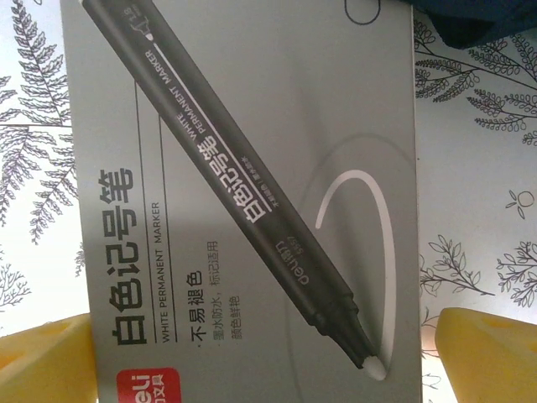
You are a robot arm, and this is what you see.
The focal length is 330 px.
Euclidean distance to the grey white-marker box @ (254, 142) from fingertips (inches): 2.1
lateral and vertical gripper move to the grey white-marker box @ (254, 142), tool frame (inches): 0.2 left, 2.0 up
